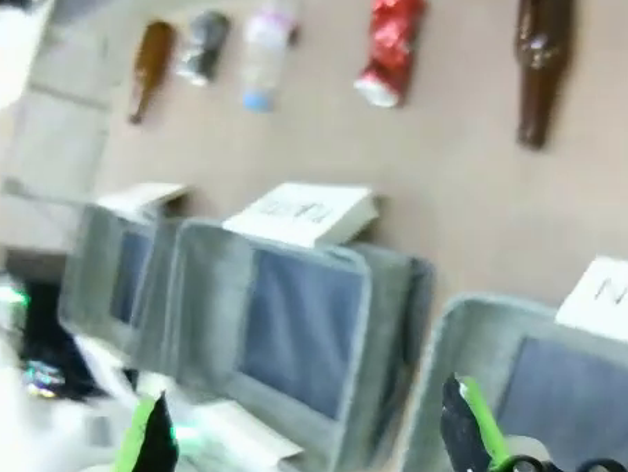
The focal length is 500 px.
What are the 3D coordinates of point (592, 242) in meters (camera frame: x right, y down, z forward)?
(0.237, 0.001, 0.387)

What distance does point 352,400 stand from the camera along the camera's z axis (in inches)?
16.32

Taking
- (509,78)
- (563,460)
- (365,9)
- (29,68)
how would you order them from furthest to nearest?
(29,68) → (365,9) → (509,78) → (563,460)

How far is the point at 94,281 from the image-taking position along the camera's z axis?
0.841 m

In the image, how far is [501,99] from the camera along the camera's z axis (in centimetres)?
45.8

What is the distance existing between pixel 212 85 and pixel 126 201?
8.79 inches

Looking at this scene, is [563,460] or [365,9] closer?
[563,460]

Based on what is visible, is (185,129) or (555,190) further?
(185,129)

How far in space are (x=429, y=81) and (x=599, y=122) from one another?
0.614ft

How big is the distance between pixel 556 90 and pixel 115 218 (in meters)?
0.692

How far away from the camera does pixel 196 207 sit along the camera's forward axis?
74.1cm

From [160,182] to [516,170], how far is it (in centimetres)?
58.0

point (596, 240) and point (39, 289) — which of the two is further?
point (39, 289)

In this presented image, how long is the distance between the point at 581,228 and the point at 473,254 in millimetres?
106

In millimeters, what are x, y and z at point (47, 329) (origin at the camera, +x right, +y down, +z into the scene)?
(-1017, 344, 1728)

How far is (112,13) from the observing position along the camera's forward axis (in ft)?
9.738

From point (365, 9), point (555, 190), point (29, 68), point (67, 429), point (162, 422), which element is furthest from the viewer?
point (29, 68)

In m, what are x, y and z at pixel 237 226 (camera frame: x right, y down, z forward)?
(-0.079, -0.010, 0.520)

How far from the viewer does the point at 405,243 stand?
19.99 inches

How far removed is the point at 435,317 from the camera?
0.474 metres

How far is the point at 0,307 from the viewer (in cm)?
163.7

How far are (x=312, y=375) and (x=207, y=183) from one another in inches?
12.98

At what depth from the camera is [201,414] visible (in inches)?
21.31
